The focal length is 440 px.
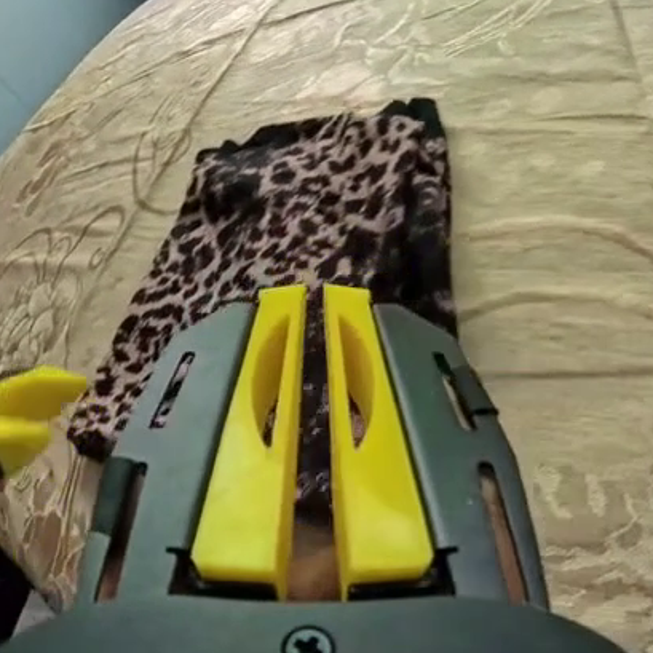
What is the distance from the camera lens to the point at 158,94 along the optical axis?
87.5 cm

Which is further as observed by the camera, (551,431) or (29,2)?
(29,2)

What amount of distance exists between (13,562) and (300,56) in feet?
2.85

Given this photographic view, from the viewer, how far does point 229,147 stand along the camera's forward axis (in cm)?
58.8

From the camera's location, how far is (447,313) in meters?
0.33

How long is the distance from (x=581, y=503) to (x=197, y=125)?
760 mm

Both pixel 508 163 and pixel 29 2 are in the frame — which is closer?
pixel 508 163

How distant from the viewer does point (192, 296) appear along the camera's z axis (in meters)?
0.49

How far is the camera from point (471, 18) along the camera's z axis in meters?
0.53

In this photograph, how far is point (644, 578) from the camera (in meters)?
0.20

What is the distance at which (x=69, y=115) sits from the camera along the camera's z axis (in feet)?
3.80

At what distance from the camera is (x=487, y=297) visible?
344 millimetres

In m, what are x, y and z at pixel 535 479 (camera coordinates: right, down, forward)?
(0.137, 0.101, 0.264)

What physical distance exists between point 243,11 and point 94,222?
0.67 metres

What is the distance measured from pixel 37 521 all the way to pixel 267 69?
30.32 inches

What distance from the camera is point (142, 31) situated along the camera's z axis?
4.290 feet

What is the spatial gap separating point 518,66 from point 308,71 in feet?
1.09

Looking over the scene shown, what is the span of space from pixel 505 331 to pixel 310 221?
0.22m

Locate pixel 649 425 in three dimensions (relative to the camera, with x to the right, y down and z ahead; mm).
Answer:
(215, 67, 247)

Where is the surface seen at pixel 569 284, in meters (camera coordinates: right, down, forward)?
(0.190, -0.031, 0.317)

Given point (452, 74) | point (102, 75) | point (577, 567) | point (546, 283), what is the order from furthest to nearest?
1. point (102, 75)
2. point (452, 74)
3. point (546, 283)
4. point (577, 567)

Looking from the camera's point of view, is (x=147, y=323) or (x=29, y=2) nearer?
(x=147, y=323)

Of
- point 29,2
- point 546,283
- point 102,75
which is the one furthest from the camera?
point 29,2
